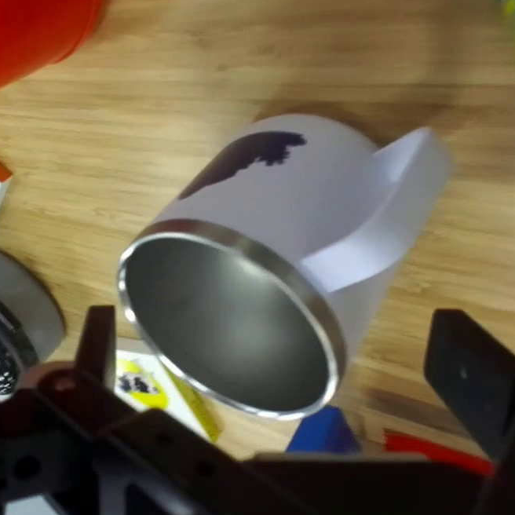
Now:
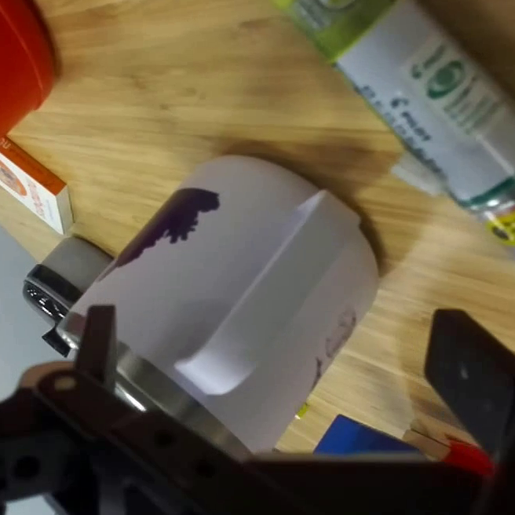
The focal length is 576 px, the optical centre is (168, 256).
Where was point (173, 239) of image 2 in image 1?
[268, 163]
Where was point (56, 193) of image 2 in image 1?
[2, 180]
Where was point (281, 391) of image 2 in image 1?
[367, 313]
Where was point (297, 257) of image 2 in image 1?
[419, 172]
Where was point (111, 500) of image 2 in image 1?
on the gripper
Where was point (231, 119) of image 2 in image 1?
[300, 79]
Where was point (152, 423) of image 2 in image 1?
on the gripper
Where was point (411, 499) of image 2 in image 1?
on the gripper
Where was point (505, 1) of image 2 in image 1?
out of view
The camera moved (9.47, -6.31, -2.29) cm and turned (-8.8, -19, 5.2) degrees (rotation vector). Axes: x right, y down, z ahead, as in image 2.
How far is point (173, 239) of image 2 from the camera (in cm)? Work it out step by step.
Match in image 1: (268, 163)
Lens distortion: small
Corrected for the turn = (268, 163) rotated by (8.8, 19, -5.2) degrees = (479, 30)
Disparity in x = 479 - 173 = 306 px
Pixels from centre = 479 - 168 = 311 px
Depth = (focal length * move right - pixels from centre * move ahead) / disparity = (576 * 9.47 - 311 * (-2.29)) / 306 = (5454.72 - (-712.19)) / 306 = 6166.91 / 306 = 20.2 cm
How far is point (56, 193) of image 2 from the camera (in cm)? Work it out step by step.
Match in image 1: (2, 180)
Lens distortion: small
Corrected for the turn = (2, 180) rotated by (8.8, 19, -5.2) degrees = (185, 99)
Disparity in x = 185 - 56 = 129 px
Pixels from centre = 185 - 168 = 17 px
Depth = (focal length * move right - pixels from centre * move ahead) / disparity = (576 * 9.47 - 17 * (-2.29)) / 129 = (5454.72 - (-38.93)) / 129 = 5493.65 / 129 = 42.6 cm
